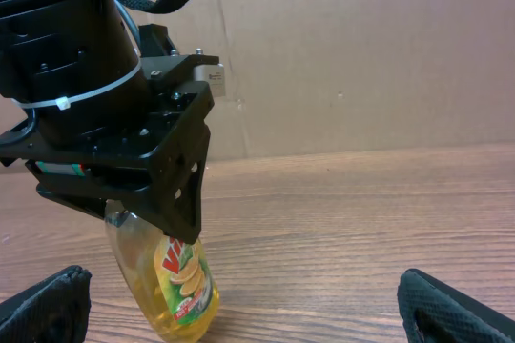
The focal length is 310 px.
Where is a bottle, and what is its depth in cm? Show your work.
Position in the image: (161, 262)
Edges: (127, 282), (202, 249)
Span in pixels = sqrt((202 - 127)^2 + (282 - 249)^2) = 82 px
Physical span: about 5.6 cm
Distance from the camera = focal length * physical span / span in pixels = 310 * 5.6 / 82 = 21.2 cm
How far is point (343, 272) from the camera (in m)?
0.335
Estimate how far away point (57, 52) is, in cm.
11.6
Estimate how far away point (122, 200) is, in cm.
14.6
